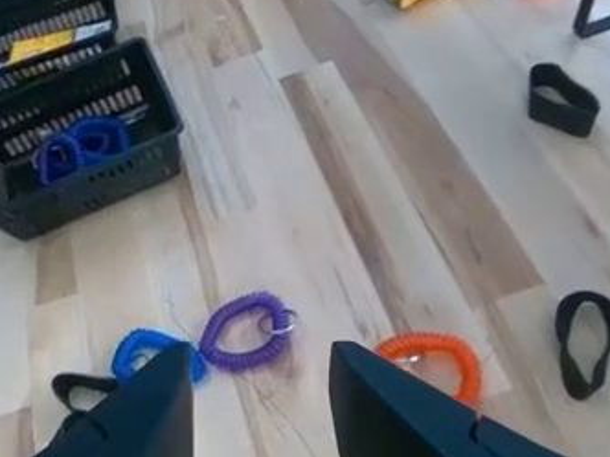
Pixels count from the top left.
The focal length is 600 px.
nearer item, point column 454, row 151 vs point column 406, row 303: point column 406, row 303
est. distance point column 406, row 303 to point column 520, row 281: 64 mm
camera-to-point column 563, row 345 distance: 325 mm
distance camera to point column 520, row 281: 355 mm
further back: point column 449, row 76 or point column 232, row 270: point column 449, row 76
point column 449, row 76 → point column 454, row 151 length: 72 mm
